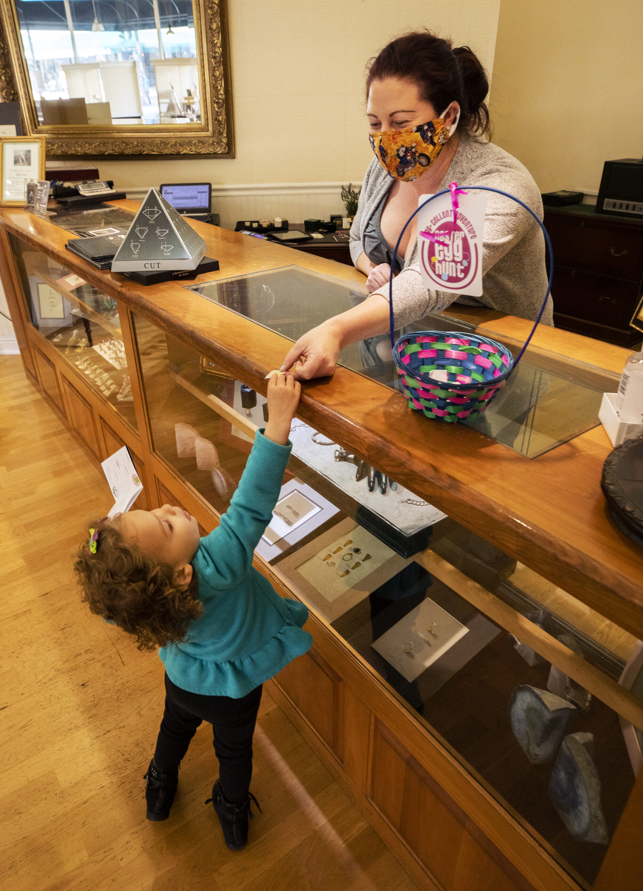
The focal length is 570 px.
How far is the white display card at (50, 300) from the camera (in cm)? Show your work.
Edges: (46, 283), (46, 318)
Physical size ≈ 17.1 cm
Apparent size = 318 − 283 = 35 px
Depth = focal length × physical size / apparent size = 570 × 17.1 / 35 = 278.5 cm
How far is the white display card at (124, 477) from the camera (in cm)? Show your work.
Edges: (119, 449), (127, 511)
Physical size ≈ 18.6 cm
Apparent size = √((127 − 119)² + (511 − 449)²) = 63 px
Depth = focal length × physical size / apparent size = 570 × 18.6 / 63 = 168.3 cm
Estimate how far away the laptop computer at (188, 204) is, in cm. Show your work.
Edges: (160, 193), (211, 193)
Physical size ≈ 32.4 cm
Apparent size = 211 − 160 = 51 px
Depth = focal length × physical size / apparent size = 570 × 32.4 / 51 = 362.1 cm
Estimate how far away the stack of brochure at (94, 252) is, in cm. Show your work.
Edges: (65, 245), (123, 239)
Physical size ≈ 18.9 cm
Apparent size = √((123 − 65)² + (245 − 239)²) = 58 px
Depth = focal length × physical size / apparent size = 570 × 18.9 / 58 = 185.7 cm
